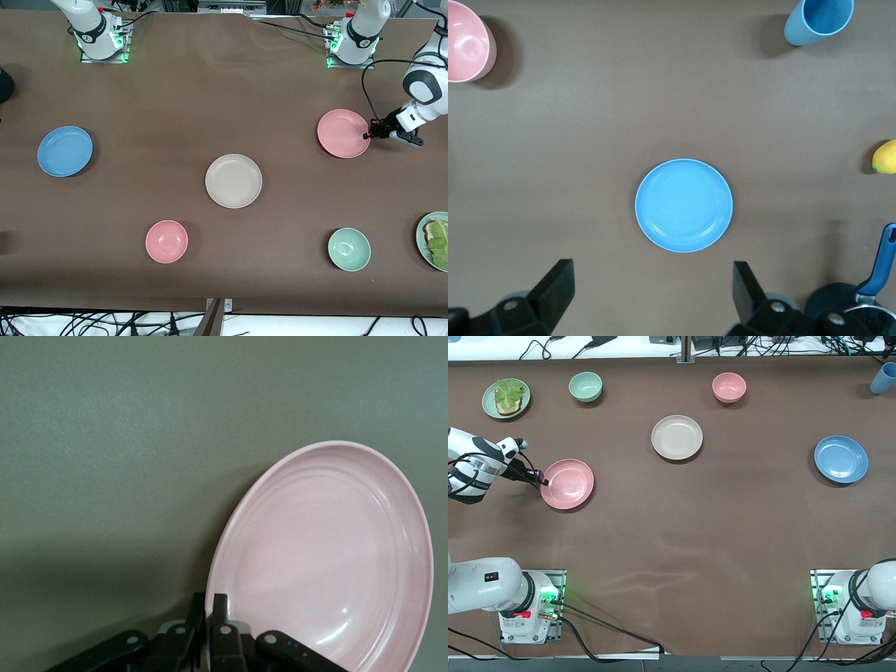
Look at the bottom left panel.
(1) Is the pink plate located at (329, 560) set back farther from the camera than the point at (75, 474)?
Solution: Yes.
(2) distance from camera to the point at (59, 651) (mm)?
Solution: The point at (59, 651) sits about 135mm away.
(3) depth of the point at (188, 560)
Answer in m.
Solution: About 0.161m.
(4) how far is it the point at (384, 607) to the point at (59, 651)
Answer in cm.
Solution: About 22.7cm apart.
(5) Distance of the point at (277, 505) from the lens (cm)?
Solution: About 17.7cm from the camera.
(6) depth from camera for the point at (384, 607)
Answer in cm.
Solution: 21.7cm.
